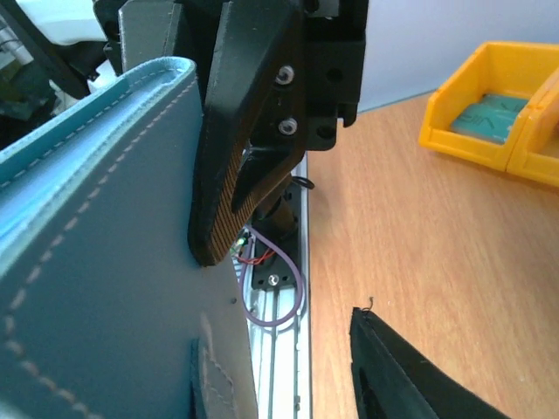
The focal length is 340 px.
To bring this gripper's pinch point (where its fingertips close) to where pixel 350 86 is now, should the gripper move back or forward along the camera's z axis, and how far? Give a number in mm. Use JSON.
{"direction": "forward", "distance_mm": 44}

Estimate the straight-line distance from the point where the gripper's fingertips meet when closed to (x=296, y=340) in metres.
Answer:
0.344

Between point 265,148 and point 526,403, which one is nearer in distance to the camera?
point 265,148

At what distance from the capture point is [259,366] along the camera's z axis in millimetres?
410

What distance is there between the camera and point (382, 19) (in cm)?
58.4

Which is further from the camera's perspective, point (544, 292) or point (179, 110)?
point (544, 292)

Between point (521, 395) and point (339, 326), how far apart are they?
17.8cm

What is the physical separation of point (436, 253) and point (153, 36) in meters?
0.400

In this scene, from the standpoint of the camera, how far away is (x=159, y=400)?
0.198 feet

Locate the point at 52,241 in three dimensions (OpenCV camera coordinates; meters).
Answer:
(-0.026, 0.004, 0.039)

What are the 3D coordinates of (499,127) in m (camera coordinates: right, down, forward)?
(0.304, -0.108, 0.465)

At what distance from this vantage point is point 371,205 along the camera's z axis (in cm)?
49.4

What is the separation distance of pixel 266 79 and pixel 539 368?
1.209ft

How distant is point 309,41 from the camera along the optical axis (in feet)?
0.424

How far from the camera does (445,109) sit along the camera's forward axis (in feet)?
1.600

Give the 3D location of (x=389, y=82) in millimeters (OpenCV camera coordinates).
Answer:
(220, -245, 672)

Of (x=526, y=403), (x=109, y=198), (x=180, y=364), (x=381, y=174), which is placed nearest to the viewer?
(x=109, y=198)

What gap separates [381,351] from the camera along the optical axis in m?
0.069

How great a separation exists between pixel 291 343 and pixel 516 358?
9.04 inches

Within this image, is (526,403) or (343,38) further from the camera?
(526,403)

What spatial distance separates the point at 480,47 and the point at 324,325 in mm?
451

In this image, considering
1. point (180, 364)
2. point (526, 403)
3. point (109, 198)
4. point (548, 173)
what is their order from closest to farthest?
point (109, 198)
point (180, 364)
point (526, 403)
point (548, 173)

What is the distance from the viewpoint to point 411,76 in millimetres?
659

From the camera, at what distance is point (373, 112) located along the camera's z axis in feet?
2.031

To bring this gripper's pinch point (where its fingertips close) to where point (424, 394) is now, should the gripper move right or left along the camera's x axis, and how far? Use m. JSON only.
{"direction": "right", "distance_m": 0.023}

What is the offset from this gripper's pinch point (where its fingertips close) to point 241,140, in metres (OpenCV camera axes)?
(-0.011, -0.053, 0.002)

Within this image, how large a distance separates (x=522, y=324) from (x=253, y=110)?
1.216 ft
